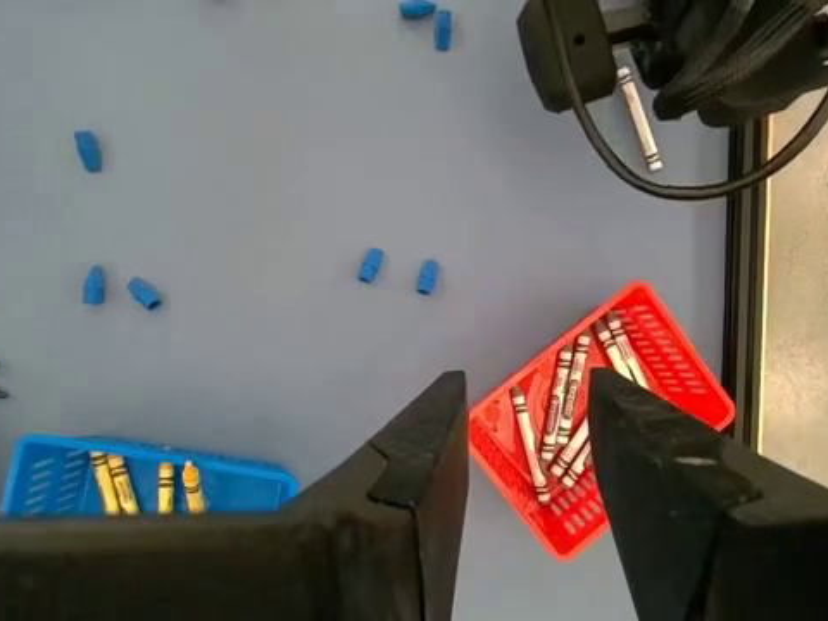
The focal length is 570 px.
The red basket at pixel (x=568, y=523) on the left side of the tool? Write 1 for yes and 0 for no.
0
What movement along the gripper's own three axes takes its tips to the yellow crayon at pixel (x=107, y=494)?
Should be 24.2 centimeters to the left, 18.0 centimeters down and 19.3 centimeters forward.
For a straight-on approach to the blue basket at pixel (x=50, y=476), what lateral and vertical repositioning does the gripper need first?
Move the gripper 25.9 centimeters to the left and 15.3 centimeters down.
Vertical offset of the red basket at pixel (x=568, y=523) w.r.t. gripper axis, tool frame.
Move 21.0 centimeters down.
What's the forward offset of the red basket at pixel (x=568, y=523) from the fingertips along the tool axis?
About 20.4 centimeters.
how far ahead of the gripper tips is the blue basket at pixel (x=50, y=476) along its axis
Approximately 17.6 centimeters.
